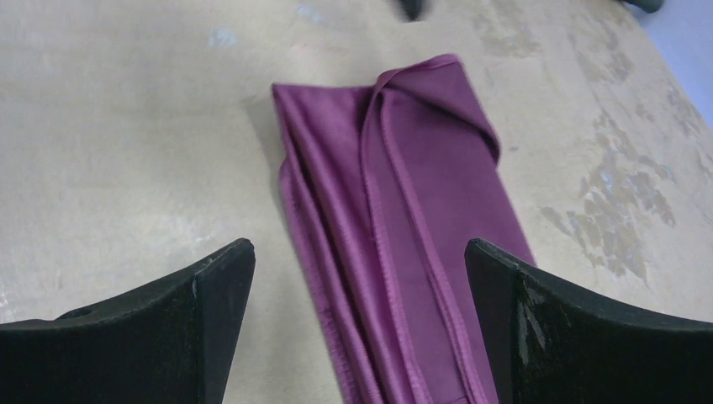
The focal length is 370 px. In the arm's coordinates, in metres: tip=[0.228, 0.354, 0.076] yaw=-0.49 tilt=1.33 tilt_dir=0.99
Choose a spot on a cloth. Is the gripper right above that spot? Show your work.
Cloth: at (392, 189)
Spot straight below the gripper: (325, 275)
Gap right in the picture ≈ 0.043 m
Gap up in the picture ≈ 0.060 m
Picture right, in the arm's axes = (cos(yaw), sin(yaw)) = (cos(-0.49), sin(-0.49)) = (0.882, -0.471)
Picture up, in the arm's axes = (-sin(yaw), cos(yaw)) = (0.471, 0.882)
Move = gap right * picture right + gap up * picture up = 0.043 * (0.882, -0.471) + 0.060 * (0.471, 0.882) = (0.066, 0.033) m
Goal = tip + move = (0.228, 0.354) + (0.066, 0.033) = (0.294, 0.387) m
Length of the move = sqrt(0.066^2 + 0.033^2) = 0.074 m
Lined up (within 0.02 m)? 0.074 >= 0.02, so no
